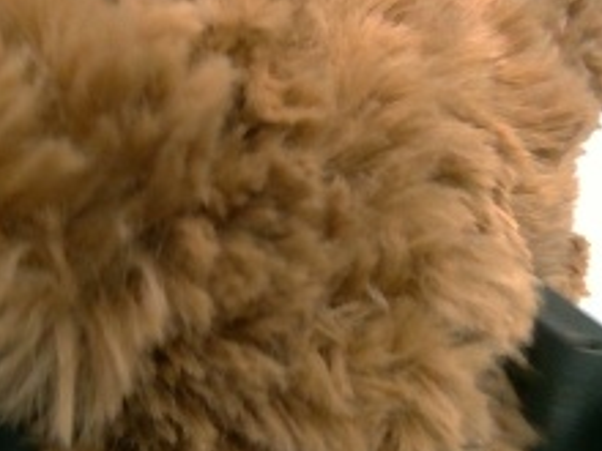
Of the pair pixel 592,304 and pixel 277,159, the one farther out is pixel 592,304.
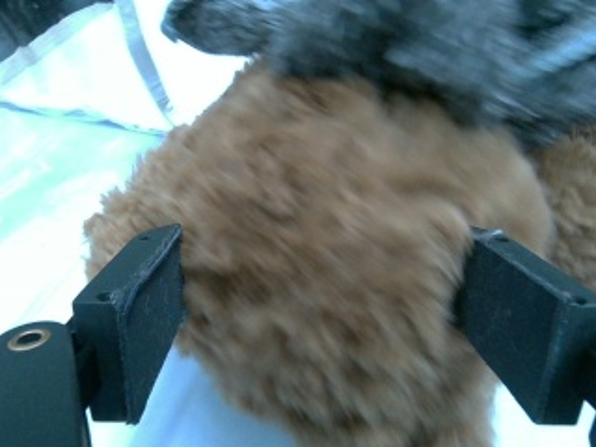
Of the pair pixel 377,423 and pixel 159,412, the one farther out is pixel 159,412.
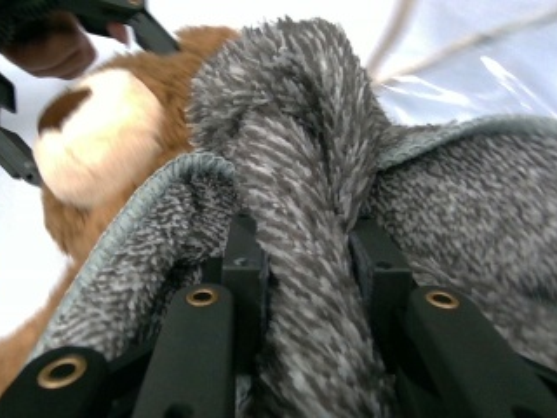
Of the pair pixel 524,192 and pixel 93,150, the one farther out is pixel 93,150.
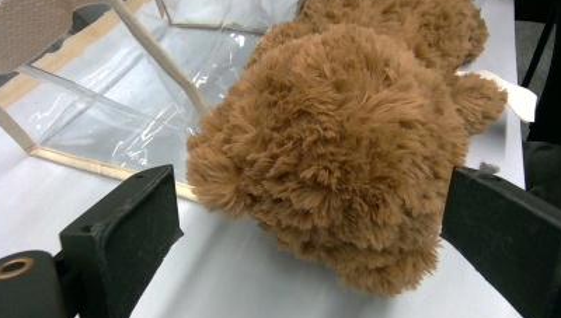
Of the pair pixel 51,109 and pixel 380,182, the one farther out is pixel 51,109.
